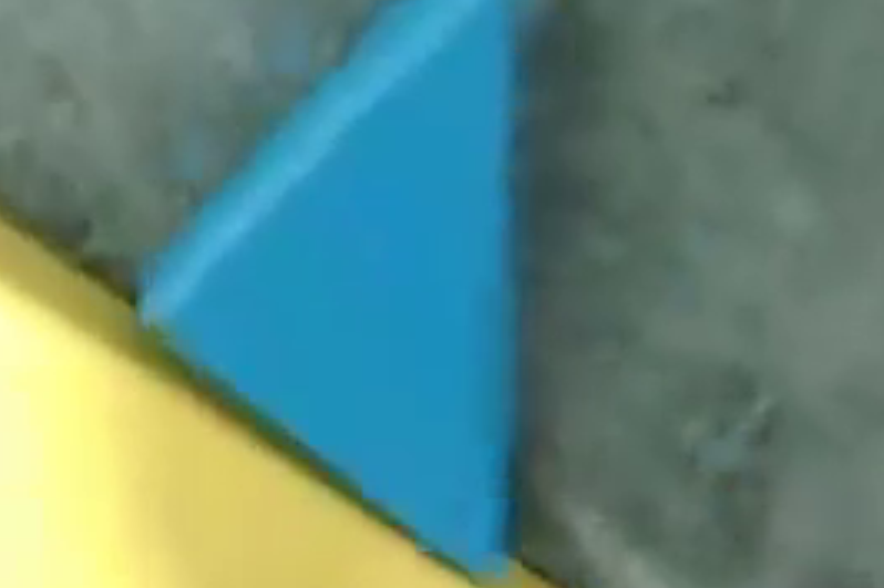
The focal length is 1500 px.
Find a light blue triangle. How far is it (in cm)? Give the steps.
Pixel: (337, 284)
Edges: (174, 244), (510, 244)
Apparent size = 510 - 174 = 336 px
Actual size: about 2.2 cm
Distance = focal length * actual size / apparent size = 1500 * 2.2 / 336 = 9.8 cm
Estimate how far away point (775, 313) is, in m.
0.108
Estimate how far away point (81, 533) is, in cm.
11.3
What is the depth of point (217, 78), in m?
0.098
